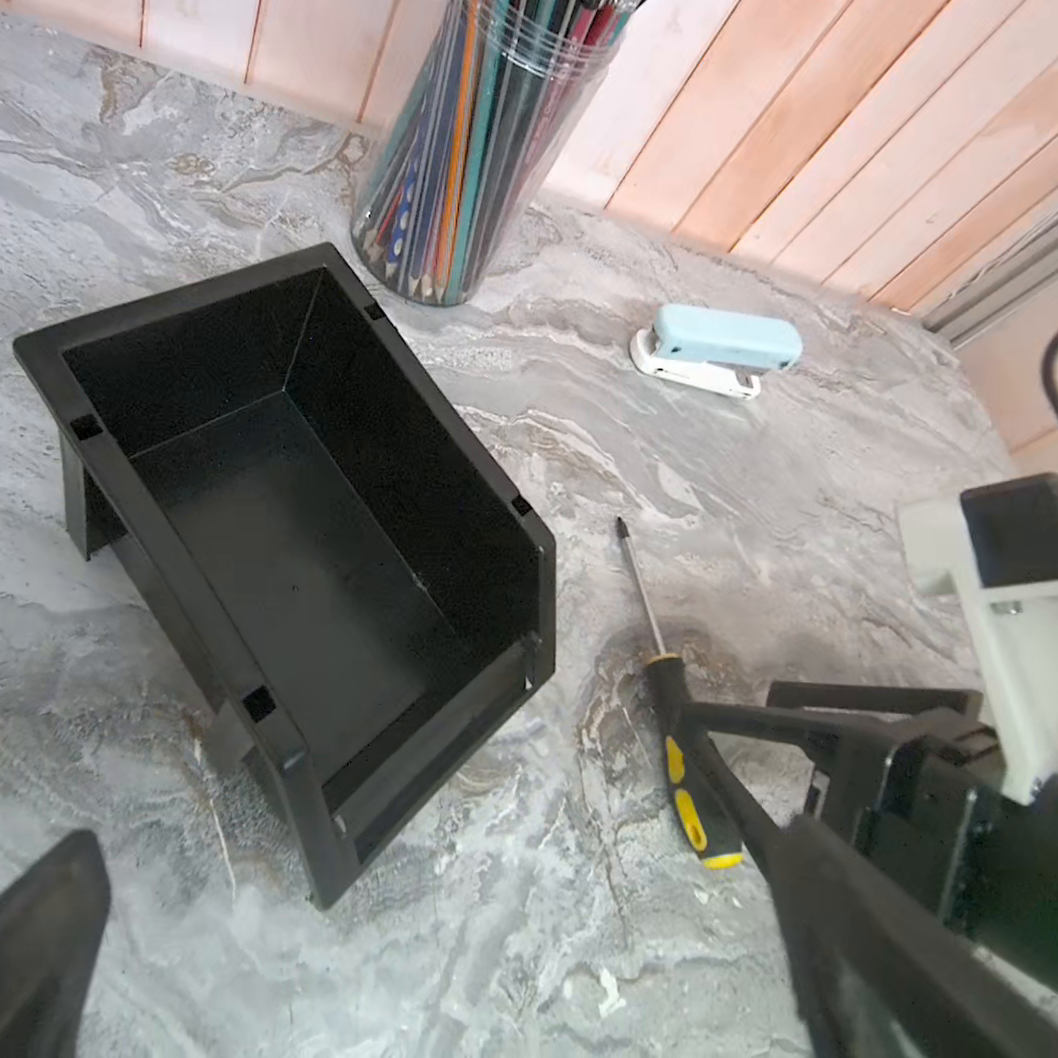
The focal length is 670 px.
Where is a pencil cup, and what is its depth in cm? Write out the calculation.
Location: (507, 80)
Edge pixels: (411, 298), (536, 3)
Span in pixels = √((536 - 411)² + (298 - 3)²) = 320 px
Physical span ≈ 15.0 cm
Distance = focal length · physical span / span in pixels = 670 · 15.0 / 320 = 31.4 cm
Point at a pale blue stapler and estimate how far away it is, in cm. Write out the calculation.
Location: (701, 347)
Edge pixels: (632, 339), (793, 363)
Span in pixels = √((793 - 632)² + (363 - 339)²) = 163 px
Physical span ≈ 10.6 cm
Distance = focal length · physical span / span in pixels = 670 · 10.6 / 163 = 43.6 cm
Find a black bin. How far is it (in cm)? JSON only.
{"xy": [328, 543], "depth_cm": 29.6}
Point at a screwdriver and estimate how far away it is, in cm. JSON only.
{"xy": [708, 826], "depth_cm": 28.4}
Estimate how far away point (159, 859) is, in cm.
22.1
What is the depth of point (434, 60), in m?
0.30
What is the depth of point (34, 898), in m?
0.08
